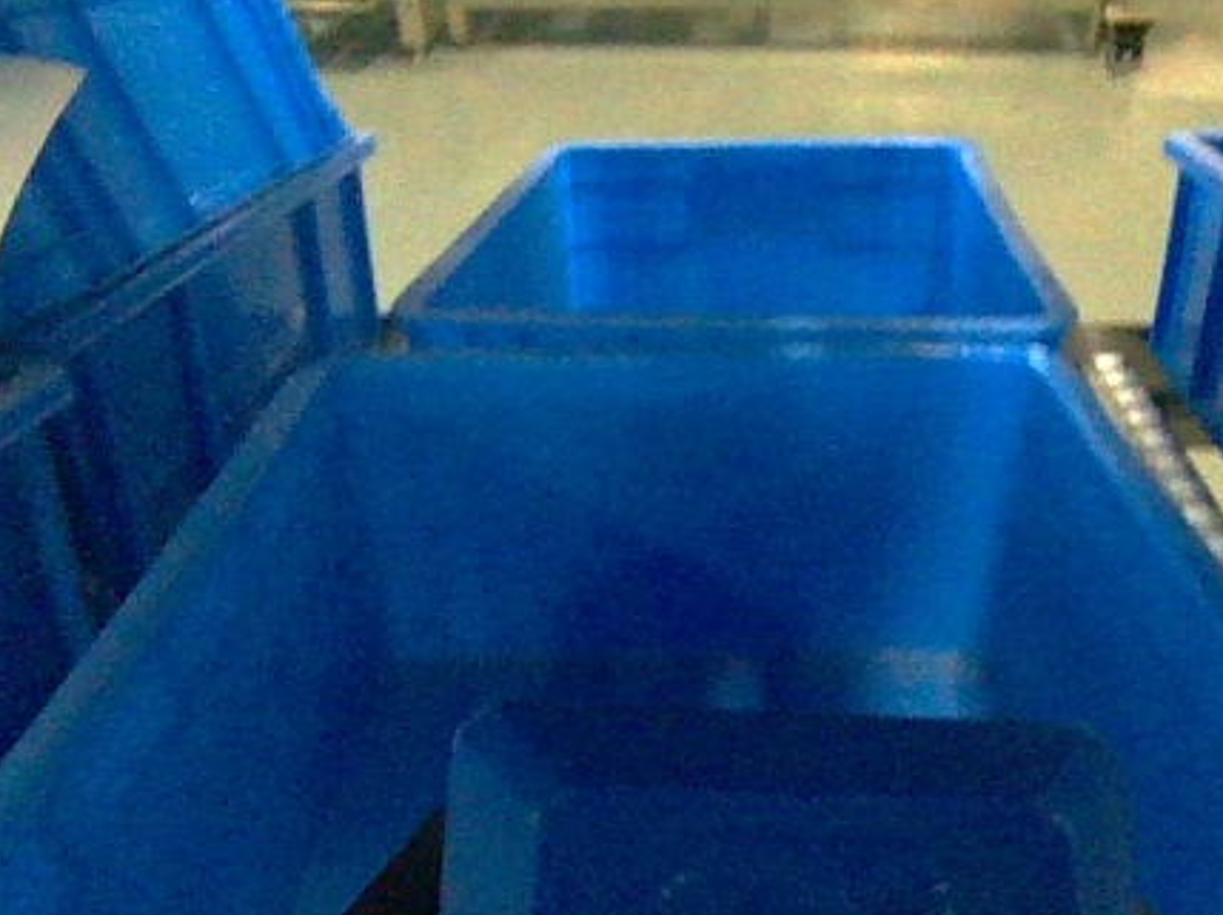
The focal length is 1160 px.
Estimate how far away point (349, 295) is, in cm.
87.9
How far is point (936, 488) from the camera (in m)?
0.516
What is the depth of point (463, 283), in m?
0.628
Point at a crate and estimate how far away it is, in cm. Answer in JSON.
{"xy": [648, 246], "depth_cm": 91.2}
